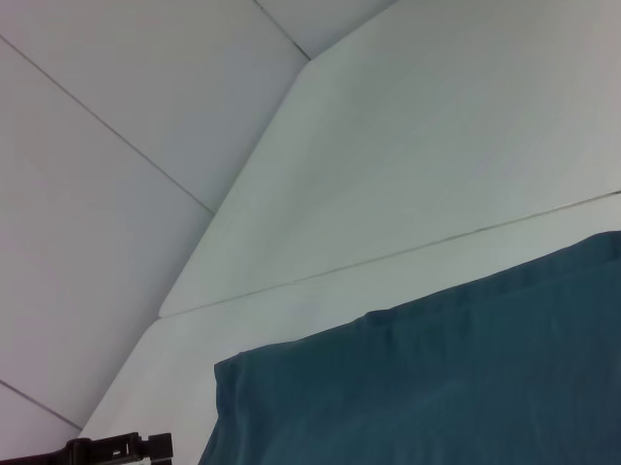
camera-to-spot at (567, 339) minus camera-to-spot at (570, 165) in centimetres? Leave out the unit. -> -9.9
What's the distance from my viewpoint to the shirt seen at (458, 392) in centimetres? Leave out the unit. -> 40.6
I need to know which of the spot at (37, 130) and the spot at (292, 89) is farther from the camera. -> spot at (292, 89)
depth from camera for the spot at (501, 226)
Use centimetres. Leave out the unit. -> 48.3
